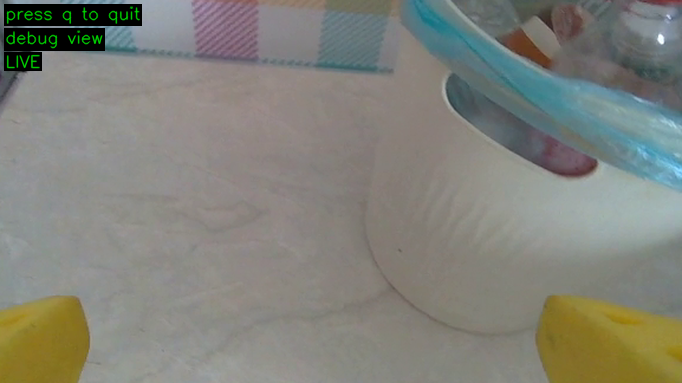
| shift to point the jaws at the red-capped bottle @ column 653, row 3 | 0.15 m to the right; 0.04 m up. |
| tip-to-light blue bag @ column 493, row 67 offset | 0.09 m to the right; 0.01 m up; 0.14 m forward. |
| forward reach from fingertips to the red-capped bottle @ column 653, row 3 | 0.13 m. |
